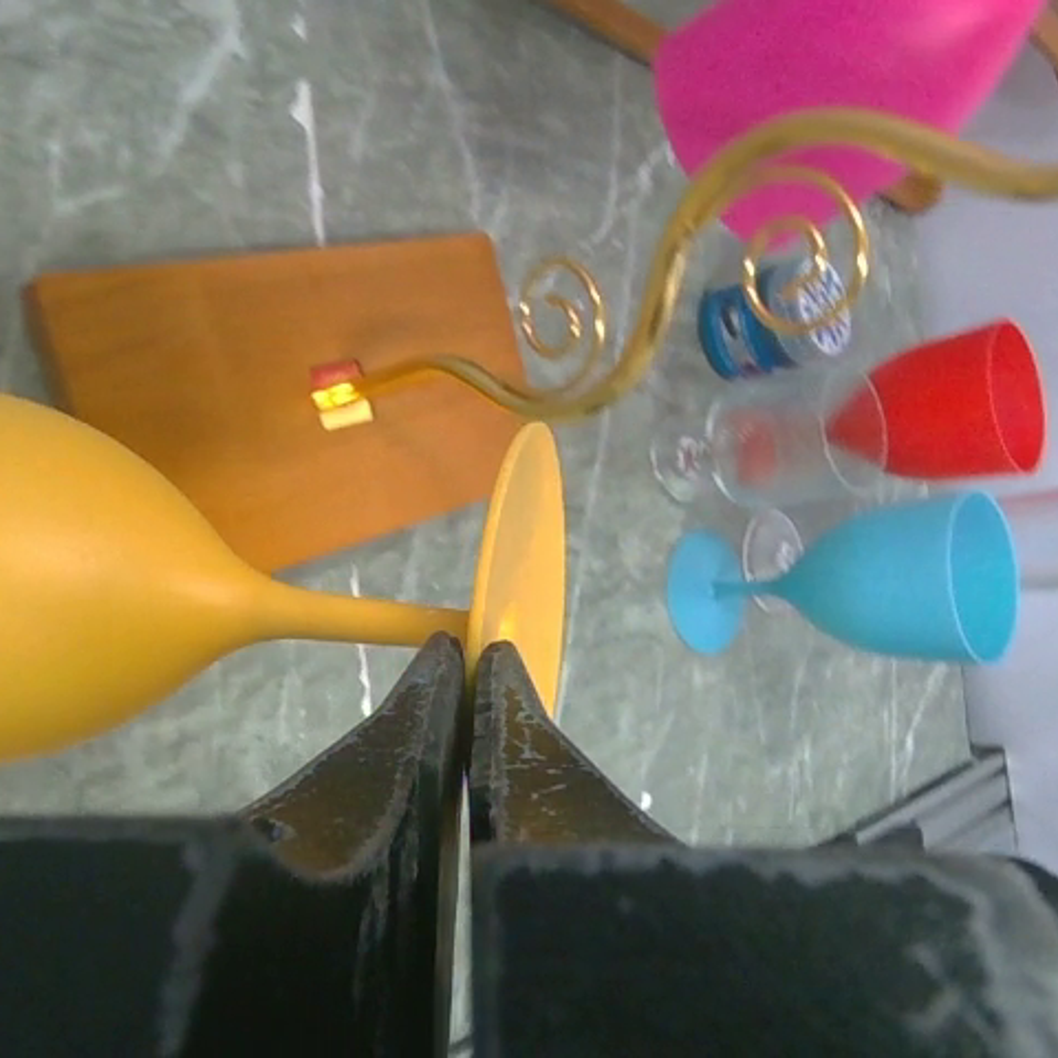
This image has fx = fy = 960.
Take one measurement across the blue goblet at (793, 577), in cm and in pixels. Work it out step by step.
Physical size ≈ 18.2 cm
Opposite edges: (668, 577), (1019, 577)
Apparent size = 1019 - 668 = 351 px
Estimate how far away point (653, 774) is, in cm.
52.7
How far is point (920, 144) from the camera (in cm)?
21.0
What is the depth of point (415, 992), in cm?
6.6
